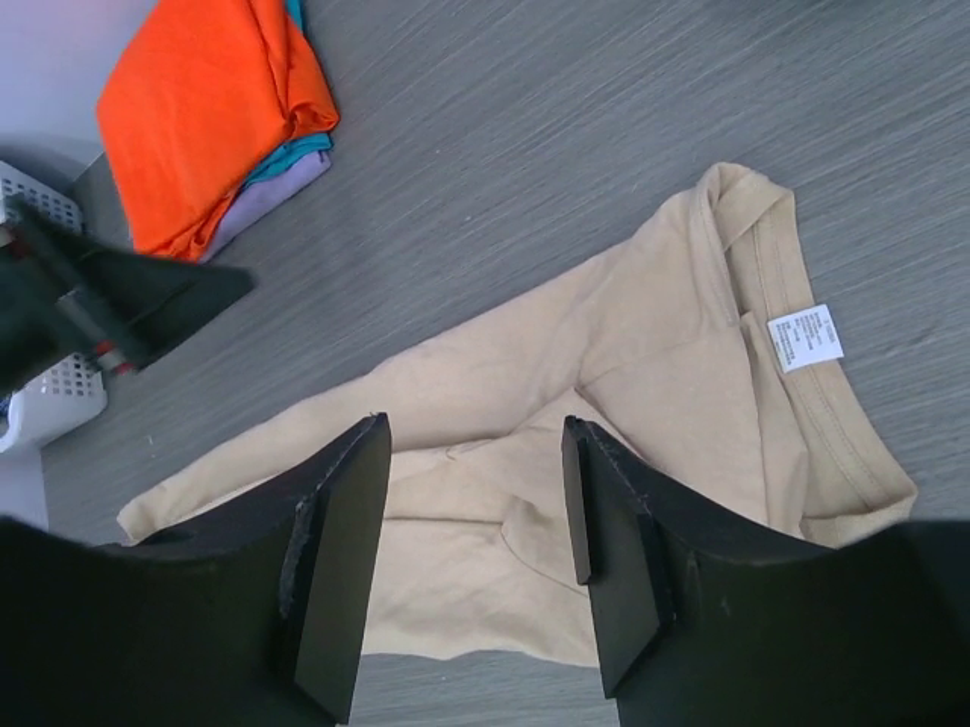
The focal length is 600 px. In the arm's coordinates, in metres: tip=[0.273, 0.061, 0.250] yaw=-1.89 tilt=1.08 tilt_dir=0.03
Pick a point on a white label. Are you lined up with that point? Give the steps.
White label: at (807, 340)
Going straight down, the gripper lands at: (691, 429)
Offset right in the picture ~ 0.062 m
Offset up in the picture ~ 0.049 m
Picture right, in the arm's axes = (cos(yaw), sin(yaw)) = (cos(-1.89), sin(-1.89)) = (-0.314, -0.949)
Picture up, in the arm's axes = (-sin(yaw), cos(yaw)) = (0.949, -0.314)
Move = offset right * picture right + offset up * picture up = 0.062 * (-0.314, -0.949) + 0.049 * (0.949, -0.314) = (0.027, -0.074) m
Goal = tip + move = (0.273, 0.061) + (0.027, -0.074) = (0.300, -0.013) m
Length of the move = sqrt(0.027**2 + (-0.074)**2) = 0.079 m
Lined up (within 0.02 m)? 0.079 >= 0.02, so no
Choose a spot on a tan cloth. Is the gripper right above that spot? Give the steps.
Tan cloth: at (644, 341)
Going straight down, the gripper lands at: (691, 429)
Offset right in the picture ~ -0.025 m
Offset up in the picture ~ 0.052 m
Picture right, in the arm's axes = (cos(yaw), sin(yaw)) = (cos(-1.89), sin(-1.89)) = (-0.314, -0.949)
Picture up, in the arm's axes = (-sin(yaw), cos(yaw)) = (0.949, -0.314)
Move = offset right * picture right + offset up * picture up = -0.025 * (-0.314, -0.949) + 0.052 * (0.949, -0.314) = (0.057, 0.007) m
Goal = tip + move = (0.273, 0.061) + (0.057, 0.007) = (0.330, 0.068) m
Length of the move = sqrt(0.057**2 + 0.007**2) = 0.057 m
Lined up (within 0.02 m)? 0.057 >= 0.02, so no
